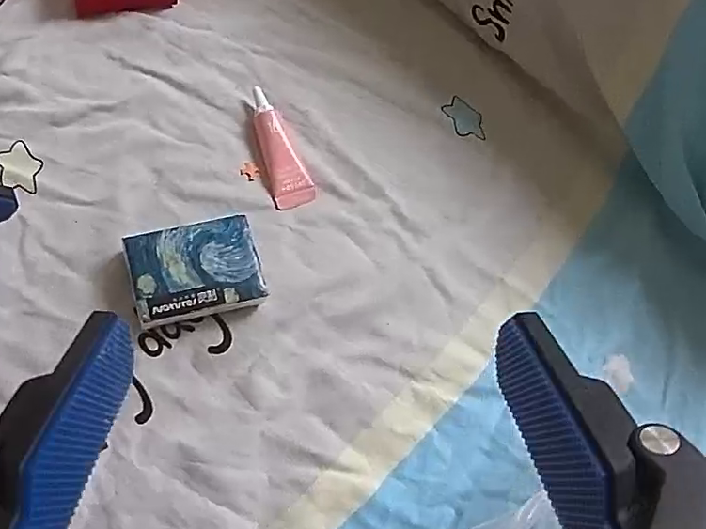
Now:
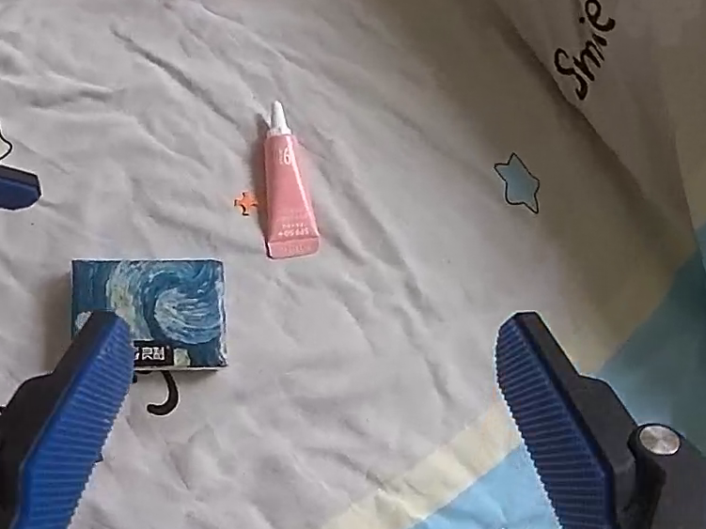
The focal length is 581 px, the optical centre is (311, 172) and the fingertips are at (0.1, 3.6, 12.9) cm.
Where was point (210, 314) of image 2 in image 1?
[245, 256]
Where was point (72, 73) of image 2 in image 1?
[80, 94]
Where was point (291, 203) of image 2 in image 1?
[287, 162]
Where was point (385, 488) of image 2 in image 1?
[417, 379]
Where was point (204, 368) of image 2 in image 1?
[250, 302]
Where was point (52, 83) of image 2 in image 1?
[64, 105]
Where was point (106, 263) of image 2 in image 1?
[152, 234]
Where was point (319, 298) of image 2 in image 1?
[325, 234]
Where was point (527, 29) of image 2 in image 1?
out of view
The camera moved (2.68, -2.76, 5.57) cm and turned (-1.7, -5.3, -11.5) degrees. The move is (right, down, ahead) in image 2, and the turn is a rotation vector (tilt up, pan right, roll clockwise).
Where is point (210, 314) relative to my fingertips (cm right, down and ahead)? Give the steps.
Match in image 1: (245, 256)
Lens distortion: small
Corrected for the turn = (245, 256) rotated by (1.7, 5.3, 11.5) degrees = (285, 229)
Disparity in y = 229 - 314 = -85 px
Pixels from centre = 229 - 172 = 57 px
Depth = (focal length · move down - pixels from centre · move ahead) / disparity = (581 · (-2.76) - 57 · 5.57) / (-85) = (-1603.56 - 317.49) / (-85) = -1921.05 / (-85) = 22.6 cm
Right of the camera ≈ -4.1 cm
Down from the camera ≈ 5.7 cm
From the fingertips = (right, down, depth) - fingertips = (-4.1, 5.7, 22.6) - (0.1, 3.6, 12.9) = (-4.2, 2.1, 9.7) cm
Between the fingers? no
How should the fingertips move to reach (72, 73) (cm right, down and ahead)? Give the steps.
Match in image 1: (80, 94)
Lens distortion: significant, but it mostly cancels in the depth
Corrected for the turn = (80, 94) rotated by (1.7, 5.3, 11.5) degrees = (160, 41)
Disparity in x = 160 - 72 = 88 px
Pixels from centre = 160 - 311 = -151 px
Depth = (focal length · move right - pixels from centre · move ahead) / disparity = (581 · 2.68 - (-151) · 5.57) / 88 = (1557.08 - (-841.07)) / 88 = 2398.15 / 88 = 27.3 cm
Right of the camera ≈ -12.1 cm
Down from the camera ≈ -5.0 cm
From the fingertips = (right, down, depth) - fingertips = (-12.1, -5.0, 27.3) - (0.1, 3.6, 12.9) = (-12.2, -8.6, 14.4) cm
Between the fingers? no
